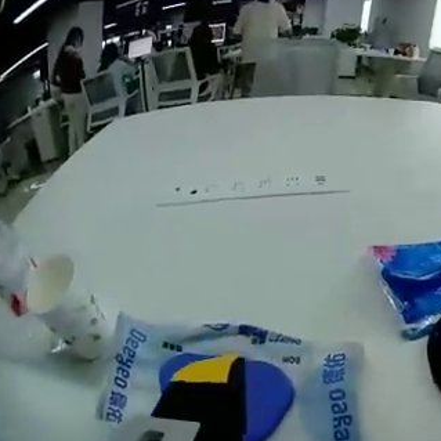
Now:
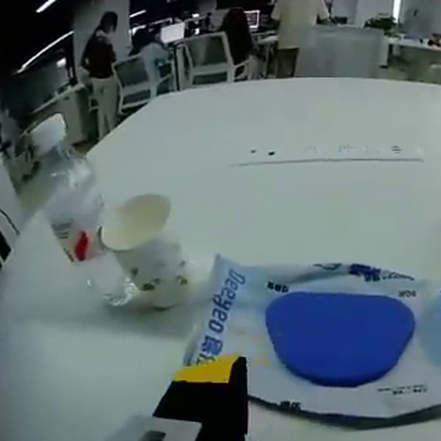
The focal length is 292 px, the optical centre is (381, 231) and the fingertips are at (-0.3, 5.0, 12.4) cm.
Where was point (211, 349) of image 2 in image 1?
[117, 402]
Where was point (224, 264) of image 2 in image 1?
[126, 323]
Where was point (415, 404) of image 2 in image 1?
out of view
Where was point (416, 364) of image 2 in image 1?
[291, 437]
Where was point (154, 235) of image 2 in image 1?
[60, 301]
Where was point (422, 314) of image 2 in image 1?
[302, 384]
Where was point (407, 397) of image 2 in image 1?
out of view
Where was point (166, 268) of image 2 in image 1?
[78, 328]
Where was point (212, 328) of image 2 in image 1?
[117, 384]
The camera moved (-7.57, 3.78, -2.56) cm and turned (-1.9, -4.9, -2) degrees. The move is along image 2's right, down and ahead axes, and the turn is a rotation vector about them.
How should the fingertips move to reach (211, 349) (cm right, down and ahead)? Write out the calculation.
Match in image 1: (117, 402)
Lens distortion: too large to triangulate
Estimated depth ≈ 16.9 cm
Right of the camera ≈ -12.1 cm
Down from the camera ≈ 8.3 cm
From the fingertips = (right, down, depth) − fingertips = (-12.1, 8.3, 16.9) − (-0.3, 5.0, 12.4) = (-11.8, 3.3, 4.5) cm
Is that point where the fingertips would close? no
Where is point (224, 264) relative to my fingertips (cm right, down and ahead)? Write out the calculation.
Match in image 1: (126, 323)
Lens distortion: too large to triangulate
Estimated depth ≈ 21.3 cm
Right of the camera ≈ -12.8 cm
Down from the camera ≈ 2.7 cm
From the fingertips = (right, down, depth) − fingertips = (-12.8, 2.7, 21.3) − (-0.3, 5.0, 12.4) = (-12.5, -2.3, 8.9) cm
Is that point where the fingertips would close? no
